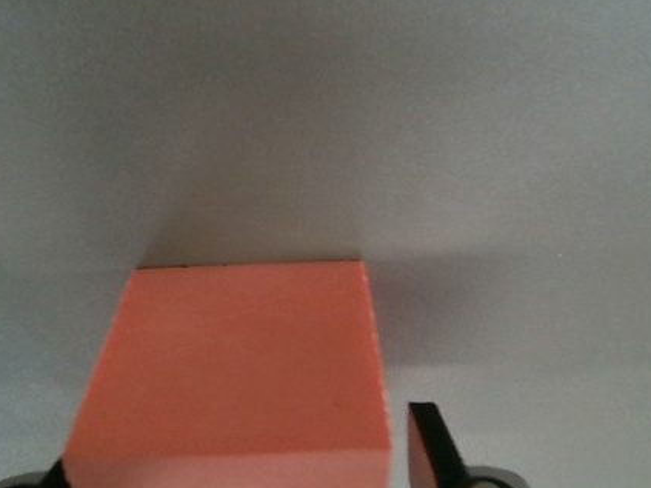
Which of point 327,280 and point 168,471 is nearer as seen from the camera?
point 168,471

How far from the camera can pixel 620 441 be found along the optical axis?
0.680 feet

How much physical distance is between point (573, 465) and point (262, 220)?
14.4 cm

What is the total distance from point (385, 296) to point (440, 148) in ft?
0.15

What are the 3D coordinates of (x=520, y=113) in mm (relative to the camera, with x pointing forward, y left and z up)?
(141, -46, 31)

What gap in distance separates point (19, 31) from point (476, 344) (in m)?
0.15

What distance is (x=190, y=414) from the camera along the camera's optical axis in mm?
121

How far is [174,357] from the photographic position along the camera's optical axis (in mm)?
135

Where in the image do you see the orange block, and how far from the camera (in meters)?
(242,359), 0.134 meters

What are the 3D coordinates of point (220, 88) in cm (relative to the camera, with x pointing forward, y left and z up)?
(13.5, 2.4, 3.6)

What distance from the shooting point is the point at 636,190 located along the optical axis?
0.15m

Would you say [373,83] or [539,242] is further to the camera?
[539,242]

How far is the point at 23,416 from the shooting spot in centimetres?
19.3

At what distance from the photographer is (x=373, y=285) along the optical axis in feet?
0.55

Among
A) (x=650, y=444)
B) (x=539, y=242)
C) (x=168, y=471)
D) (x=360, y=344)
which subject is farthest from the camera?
(x=650, y=444)

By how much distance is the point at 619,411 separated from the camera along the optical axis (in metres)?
0.20

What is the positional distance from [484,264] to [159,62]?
3.91 inches

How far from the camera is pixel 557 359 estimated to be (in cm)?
18.5
